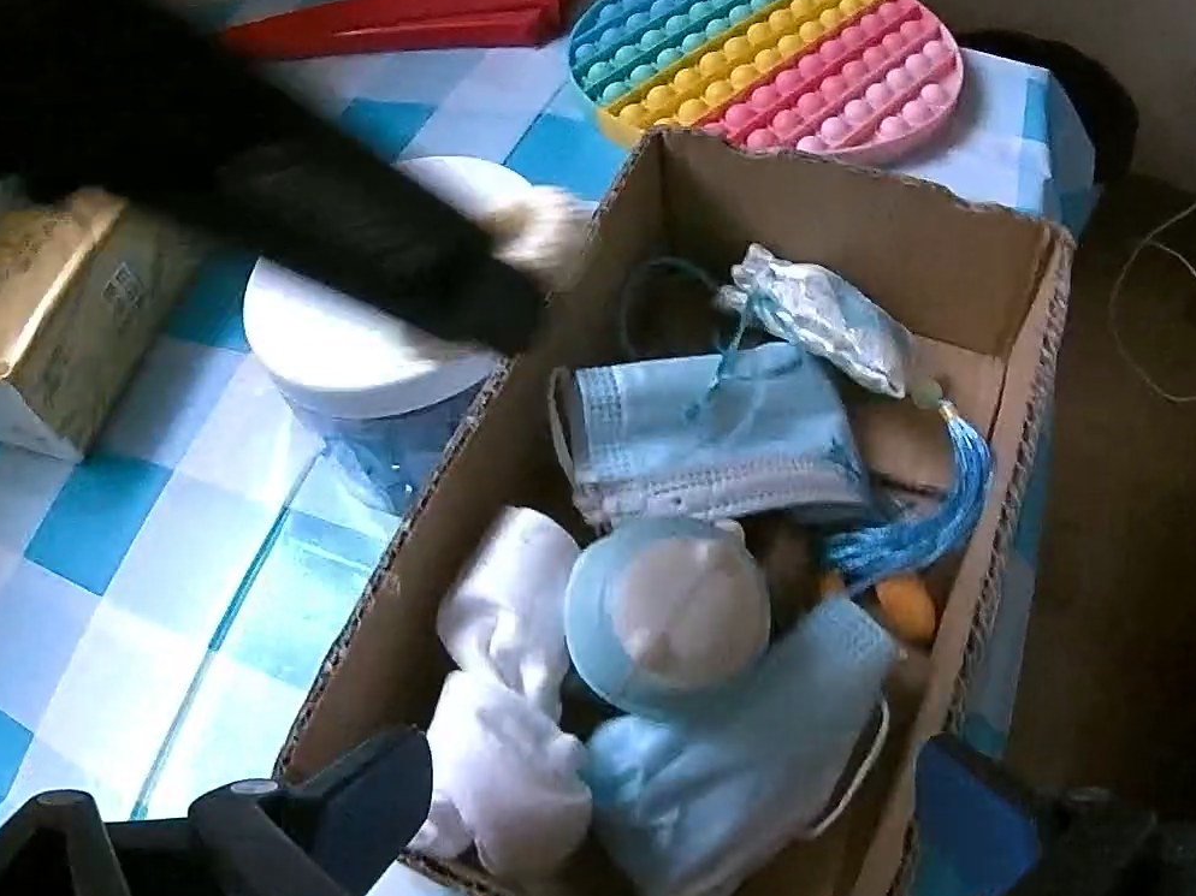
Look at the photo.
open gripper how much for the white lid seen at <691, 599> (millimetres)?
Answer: 33 mm.
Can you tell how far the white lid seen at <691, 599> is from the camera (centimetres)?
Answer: 18.2 cm.
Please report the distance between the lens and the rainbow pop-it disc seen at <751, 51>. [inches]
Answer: 15.0 in.
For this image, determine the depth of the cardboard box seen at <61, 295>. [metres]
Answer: 0.265 m.
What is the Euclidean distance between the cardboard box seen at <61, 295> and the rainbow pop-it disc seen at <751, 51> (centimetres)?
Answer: 31.9 cm.
